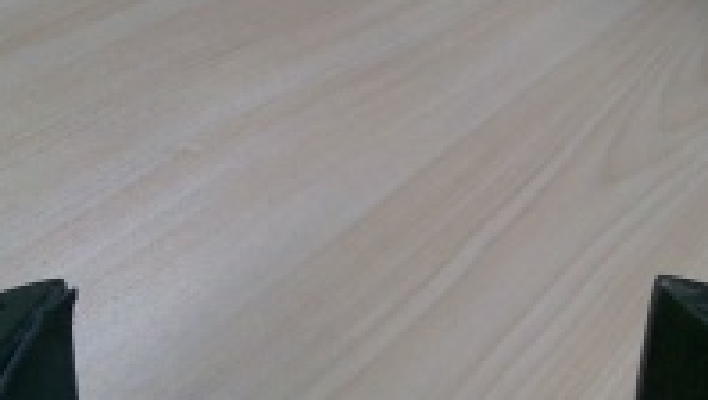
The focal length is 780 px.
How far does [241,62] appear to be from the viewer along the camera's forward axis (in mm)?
208

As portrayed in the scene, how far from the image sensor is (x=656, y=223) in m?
0.239

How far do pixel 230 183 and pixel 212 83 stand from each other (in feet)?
0.101

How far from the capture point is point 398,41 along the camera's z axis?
9.40 inches

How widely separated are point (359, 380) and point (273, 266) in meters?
0.032

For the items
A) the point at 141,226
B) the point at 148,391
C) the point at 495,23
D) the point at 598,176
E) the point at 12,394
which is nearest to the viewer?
the point at 12,394

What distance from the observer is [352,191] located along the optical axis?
0.199 metres

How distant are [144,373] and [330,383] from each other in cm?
4.0

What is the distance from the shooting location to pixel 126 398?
146 mm

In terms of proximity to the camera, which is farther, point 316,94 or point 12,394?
point 316,94

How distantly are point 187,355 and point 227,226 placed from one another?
1.34 inches

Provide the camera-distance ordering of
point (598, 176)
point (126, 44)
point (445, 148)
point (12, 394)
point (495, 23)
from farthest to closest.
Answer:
point (495, 23) → point (598, 176) → point (445, 148) → point (126, 44) → point (12, 394)

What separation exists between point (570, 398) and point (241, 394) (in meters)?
0.083

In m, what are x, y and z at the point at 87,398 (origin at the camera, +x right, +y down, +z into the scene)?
(-0.051, 0.038, 0.142)

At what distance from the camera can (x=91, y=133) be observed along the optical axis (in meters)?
0.177

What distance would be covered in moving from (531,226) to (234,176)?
8.4 centimetres

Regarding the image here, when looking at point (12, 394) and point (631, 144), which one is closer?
point (12, 394)

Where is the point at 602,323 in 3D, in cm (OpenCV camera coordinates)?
(6.5, 3.3, 20.8)

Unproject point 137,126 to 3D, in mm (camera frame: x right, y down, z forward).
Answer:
(-52, -17, 183)

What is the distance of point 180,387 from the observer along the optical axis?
15.1cm

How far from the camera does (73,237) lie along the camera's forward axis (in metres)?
0.160

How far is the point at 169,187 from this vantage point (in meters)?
0.177

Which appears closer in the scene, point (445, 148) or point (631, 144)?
point (445, 148)
